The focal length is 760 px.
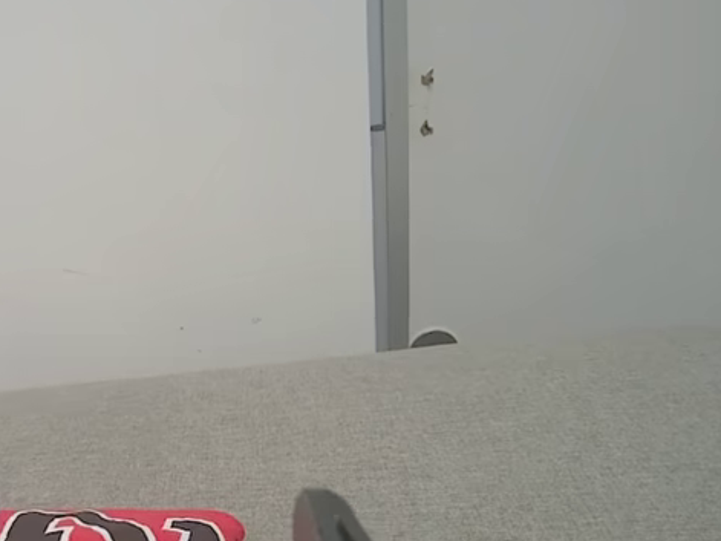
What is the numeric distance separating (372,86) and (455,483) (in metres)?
0.363

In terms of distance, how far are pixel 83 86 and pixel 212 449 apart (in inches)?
13.41

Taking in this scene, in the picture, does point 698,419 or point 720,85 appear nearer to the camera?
point 698,419

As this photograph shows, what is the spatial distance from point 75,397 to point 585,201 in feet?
1.577

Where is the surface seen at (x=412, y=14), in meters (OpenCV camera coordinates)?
(0.035, -0.196, 0.654)

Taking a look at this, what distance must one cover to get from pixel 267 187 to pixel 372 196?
8.4 cm

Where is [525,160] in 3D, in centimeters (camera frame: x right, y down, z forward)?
(13.1, -8.8, 71.2)

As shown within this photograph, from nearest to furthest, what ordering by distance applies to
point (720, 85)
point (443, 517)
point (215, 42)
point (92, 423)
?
point (443, 517) → point (92, 423) → point (215, 42) → point (720, 85)

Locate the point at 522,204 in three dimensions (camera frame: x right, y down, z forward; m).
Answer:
(0.132, -0.052, 0.725)

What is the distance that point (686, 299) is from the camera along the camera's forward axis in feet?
2.552

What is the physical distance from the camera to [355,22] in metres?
0.590

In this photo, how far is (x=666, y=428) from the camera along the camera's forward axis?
38.3 cm

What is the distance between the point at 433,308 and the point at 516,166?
0.139 m

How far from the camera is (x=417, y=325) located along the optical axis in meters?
0.754

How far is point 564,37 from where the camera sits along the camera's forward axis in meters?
0.680

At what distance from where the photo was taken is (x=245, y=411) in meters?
0.401

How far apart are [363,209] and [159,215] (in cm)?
16.2

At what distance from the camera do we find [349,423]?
1.259 feet

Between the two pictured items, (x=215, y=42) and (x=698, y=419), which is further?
(x=215, y=42)

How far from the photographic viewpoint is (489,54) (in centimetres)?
67.6

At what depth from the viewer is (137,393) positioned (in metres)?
0.431

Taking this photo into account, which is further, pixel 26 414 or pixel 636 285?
pixel 636 285

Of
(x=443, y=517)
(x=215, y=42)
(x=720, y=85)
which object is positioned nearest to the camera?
(x=443, y=517)
